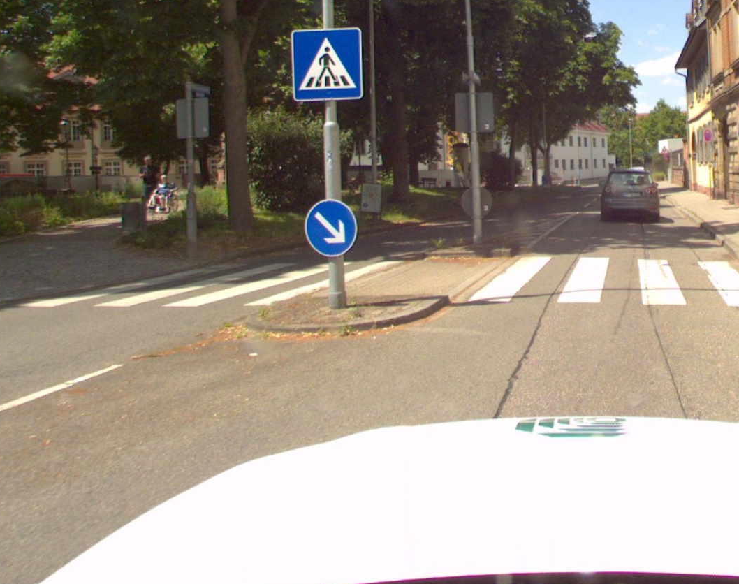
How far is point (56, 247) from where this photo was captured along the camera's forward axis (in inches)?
620

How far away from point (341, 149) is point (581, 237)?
10.5 metres

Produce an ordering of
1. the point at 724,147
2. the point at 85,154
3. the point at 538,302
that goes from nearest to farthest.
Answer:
the point at 538,302, the point at 724,147, the point at 85,154

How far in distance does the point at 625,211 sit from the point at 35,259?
43.3 ft

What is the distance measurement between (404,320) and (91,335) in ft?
9.92

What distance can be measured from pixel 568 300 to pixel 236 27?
10643 millimetres

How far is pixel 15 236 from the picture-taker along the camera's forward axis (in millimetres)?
17886

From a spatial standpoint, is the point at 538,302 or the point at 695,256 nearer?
the point at 538,302

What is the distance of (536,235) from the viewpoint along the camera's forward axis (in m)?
15.6

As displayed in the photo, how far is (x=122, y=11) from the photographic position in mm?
15378

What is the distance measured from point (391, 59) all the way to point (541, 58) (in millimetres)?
10824

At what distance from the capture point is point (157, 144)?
44.3m

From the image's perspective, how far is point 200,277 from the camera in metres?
12.3

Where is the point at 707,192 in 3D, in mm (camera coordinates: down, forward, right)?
(-4417, 30163, 16395)

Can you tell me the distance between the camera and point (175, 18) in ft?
49.9

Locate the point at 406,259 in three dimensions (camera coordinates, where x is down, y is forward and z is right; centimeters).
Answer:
(-56, 1260, 74)

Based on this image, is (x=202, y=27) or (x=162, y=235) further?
(x=162, y=235)

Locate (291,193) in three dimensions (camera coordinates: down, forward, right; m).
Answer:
(-3.09, 22.64, -2.24)

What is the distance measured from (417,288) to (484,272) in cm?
145

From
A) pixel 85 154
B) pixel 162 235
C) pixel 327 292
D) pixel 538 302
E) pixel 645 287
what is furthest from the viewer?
pixel 85 154

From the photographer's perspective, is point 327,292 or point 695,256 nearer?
point 327,292

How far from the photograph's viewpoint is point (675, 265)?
10319 mm

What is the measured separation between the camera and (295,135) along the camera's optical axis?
2180 centimetres
